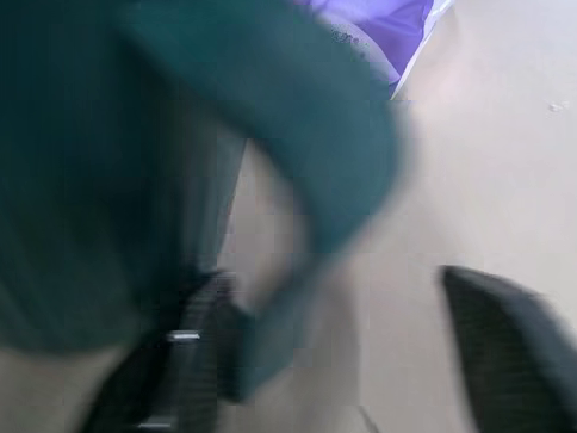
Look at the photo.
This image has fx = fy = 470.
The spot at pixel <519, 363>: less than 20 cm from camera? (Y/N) Y
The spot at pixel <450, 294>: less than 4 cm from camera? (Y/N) N
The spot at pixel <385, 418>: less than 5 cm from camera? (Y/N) N
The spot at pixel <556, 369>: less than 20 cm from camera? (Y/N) Y
